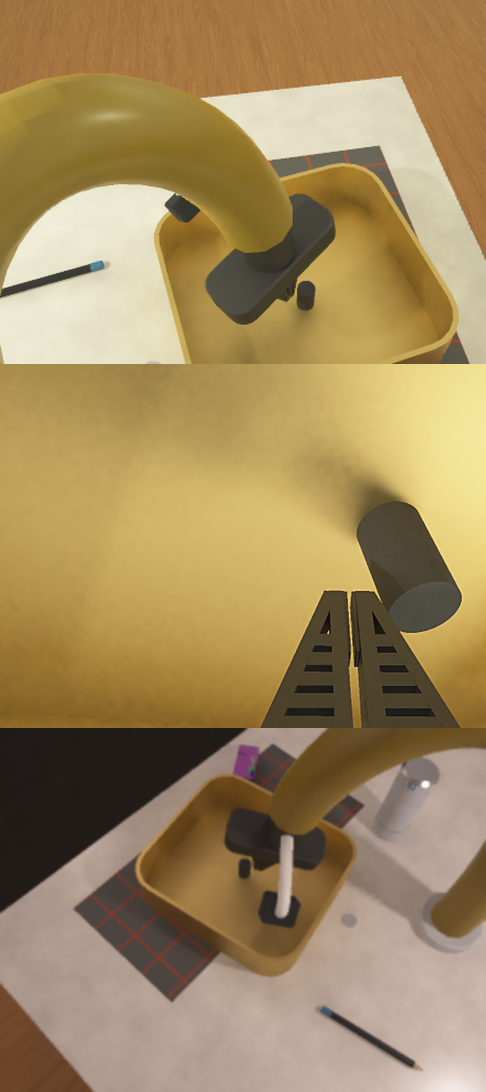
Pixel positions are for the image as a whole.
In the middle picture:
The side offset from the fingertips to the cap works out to 1.4 centimetres to the right.
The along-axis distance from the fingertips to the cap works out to 0.8 centimetres.
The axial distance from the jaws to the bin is 2.4 centimetres.
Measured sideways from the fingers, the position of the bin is 2.4 centimetres to the left.
